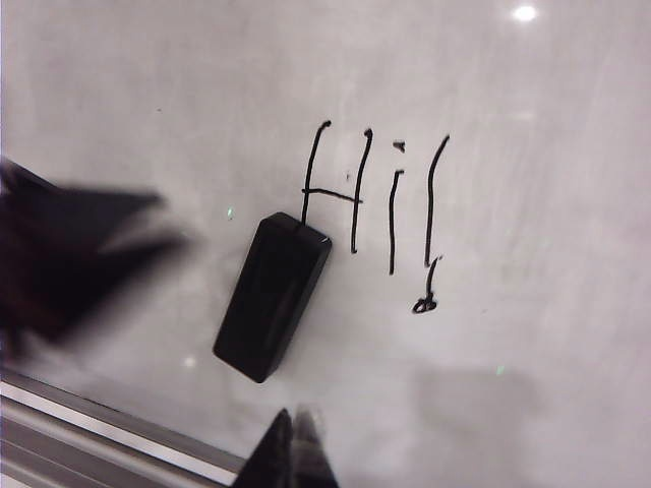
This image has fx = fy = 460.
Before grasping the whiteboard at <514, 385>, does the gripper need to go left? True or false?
false
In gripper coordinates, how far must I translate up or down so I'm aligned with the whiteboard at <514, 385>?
down by 16.1 cm
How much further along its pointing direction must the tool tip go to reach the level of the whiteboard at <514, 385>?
approximately 15.4 cm
